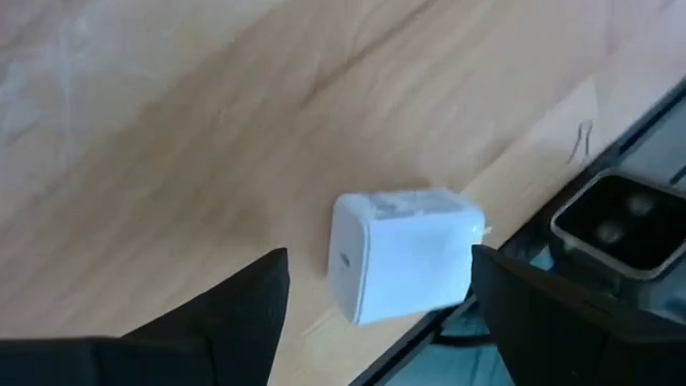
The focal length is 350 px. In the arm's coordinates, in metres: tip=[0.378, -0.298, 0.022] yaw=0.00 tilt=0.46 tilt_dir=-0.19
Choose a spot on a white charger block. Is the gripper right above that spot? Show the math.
White charger block: pixel (405, 234)
Going straight down, the gripper lands at: (378, 256)
Offset right in the image ≈ 0.006 m
Offset up in the image ≈ 0.010 m
Image right, in the arm's axes = (cos(yaw), sin(yaw)) = (cos(0.00), sin(0.00)) = (1.000, 0.000)
Image up, in the arm's axes = (-sin(yaw), cos(yaw)) = (0.000, 1.000)
Move = offset right × image right + offset up × image up = 0.006 × (1.000, 0.000) + 0.010 × (0.000, 1.000) = (0.006, 0.010) m
Goal = tip + move = (0.378, -0.298) + (0.006, 0.010) = (0.384, -0.288) m
Length of the move = √(0.006² + 0.010²) = 0.012 m
Lined up (within 0.02 m)? 0.012 < 0.02, so yes
